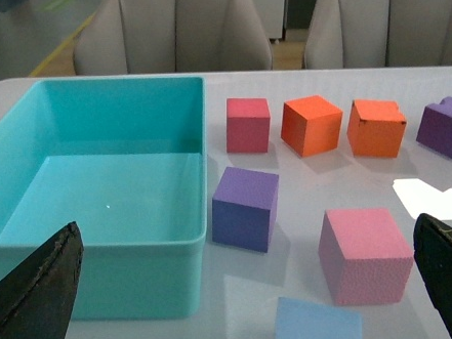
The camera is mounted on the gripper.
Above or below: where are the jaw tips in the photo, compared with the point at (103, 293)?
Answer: above
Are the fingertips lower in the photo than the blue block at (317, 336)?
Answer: no
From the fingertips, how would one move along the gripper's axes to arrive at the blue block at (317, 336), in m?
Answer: right by 0.070 m, down by 0.184 m and forward by 0.090 m
